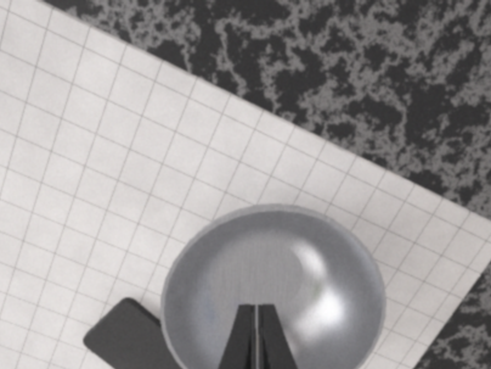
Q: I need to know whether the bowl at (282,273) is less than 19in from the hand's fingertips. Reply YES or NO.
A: YES
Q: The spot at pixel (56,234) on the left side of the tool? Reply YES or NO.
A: YES
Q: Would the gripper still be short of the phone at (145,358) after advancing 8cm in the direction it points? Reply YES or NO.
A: YES
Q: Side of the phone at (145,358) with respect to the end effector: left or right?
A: Left, as far as I can tell.
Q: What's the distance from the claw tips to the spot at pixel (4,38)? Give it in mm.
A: It's 285mm.
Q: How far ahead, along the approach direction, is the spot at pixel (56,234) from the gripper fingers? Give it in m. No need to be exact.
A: Still 0.18m.
